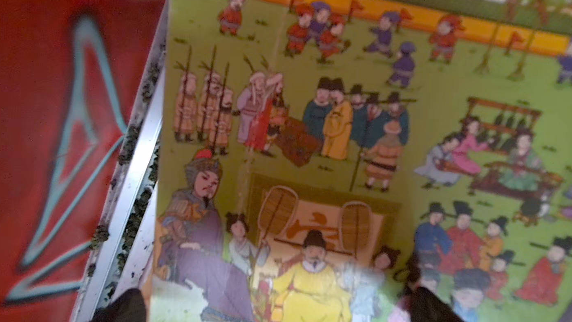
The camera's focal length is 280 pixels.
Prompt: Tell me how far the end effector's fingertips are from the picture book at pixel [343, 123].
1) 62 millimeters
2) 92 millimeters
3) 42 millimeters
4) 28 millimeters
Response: 1) 62 millimeters

